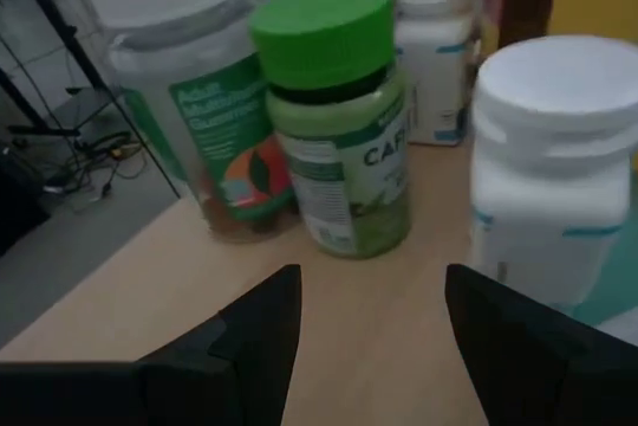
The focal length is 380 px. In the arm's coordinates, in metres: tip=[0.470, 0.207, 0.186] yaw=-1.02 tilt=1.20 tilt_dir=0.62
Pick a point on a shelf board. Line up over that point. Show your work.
Shelf board: at (349, 343)
Where the gripper would land: (387, 352)
Gap right in the picture ≈ -0.013 m
Gap up in the picture ≈ 0.005 m
Picture right, in the arm's axes = (cos(yaw), sin(yaw)) = (cos(-1.02), sin(-1.02)) = (0.523, -0.852)
Picture up, in the arm's axes = (-sin(yaw), cos(yaw)) = (0.852, 0.523)
Move = gap right × picture right + gap up × picture up = -0.013 × (0.523, -0.852) + 0.005 × (0.852, 0.523) = (-0.003, 0.014) m
Target = tip + move = (0.470, 0.207) + (-0.003, 0.014) = (0.467, 0.221) m
Distance to move = √((-0.003)² + 0.014²) = 0.014 m
Lined up before moving (within 0.02 m)? 0.014 < 0.02, so yes
